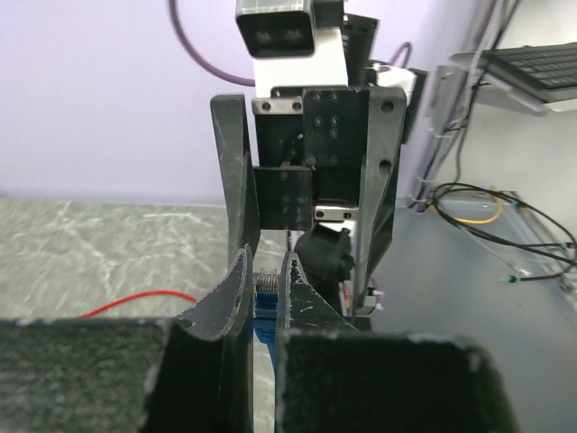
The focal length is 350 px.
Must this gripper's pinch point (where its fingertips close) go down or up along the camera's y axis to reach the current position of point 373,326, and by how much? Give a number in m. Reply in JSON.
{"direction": "down", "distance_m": 0.157}

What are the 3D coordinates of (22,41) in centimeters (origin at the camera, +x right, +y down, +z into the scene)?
(-46.3, -31.0, 61.2)

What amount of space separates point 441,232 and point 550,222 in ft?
0.934

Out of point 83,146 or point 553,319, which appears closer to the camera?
point 553,319

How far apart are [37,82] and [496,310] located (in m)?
0.936

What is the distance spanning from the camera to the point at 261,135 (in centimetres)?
23.9

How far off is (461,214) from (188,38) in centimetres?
68.4

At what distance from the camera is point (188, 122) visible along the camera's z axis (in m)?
0.715

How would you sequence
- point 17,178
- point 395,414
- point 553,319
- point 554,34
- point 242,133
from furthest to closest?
1. point 17,178
2. point 554,34
3. point 553,319
4. point 242,133
5. point 395,414

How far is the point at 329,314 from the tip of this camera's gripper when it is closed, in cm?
6.9

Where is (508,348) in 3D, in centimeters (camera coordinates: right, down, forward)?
(35.4, 20.7, 55.7)

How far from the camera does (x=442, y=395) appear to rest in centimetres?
3.0

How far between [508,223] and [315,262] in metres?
0.555

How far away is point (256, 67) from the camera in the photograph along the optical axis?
22.2cm

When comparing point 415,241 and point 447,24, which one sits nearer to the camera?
point 447,24

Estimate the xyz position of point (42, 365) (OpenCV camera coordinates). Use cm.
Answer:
(-2.2, 1.3, 3.2)

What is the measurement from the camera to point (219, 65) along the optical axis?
0.644 m

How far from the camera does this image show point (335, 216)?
0.827 feet

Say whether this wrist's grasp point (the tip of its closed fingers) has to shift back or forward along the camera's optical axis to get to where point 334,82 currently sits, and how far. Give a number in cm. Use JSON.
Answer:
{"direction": "forward", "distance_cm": 7.1}

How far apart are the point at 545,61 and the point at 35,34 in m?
0.844

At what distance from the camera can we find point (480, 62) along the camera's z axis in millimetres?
524

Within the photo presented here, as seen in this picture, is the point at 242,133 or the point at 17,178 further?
the point at 17,178

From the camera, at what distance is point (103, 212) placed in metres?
0.759

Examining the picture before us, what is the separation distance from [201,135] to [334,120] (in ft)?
1.870

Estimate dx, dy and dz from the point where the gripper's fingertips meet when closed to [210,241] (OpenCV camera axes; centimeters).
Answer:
(-14.8, 2.7, 55.8)

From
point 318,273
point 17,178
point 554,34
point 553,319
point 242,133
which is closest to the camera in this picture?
point 242,133

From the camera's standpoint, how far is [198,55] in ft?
2.071
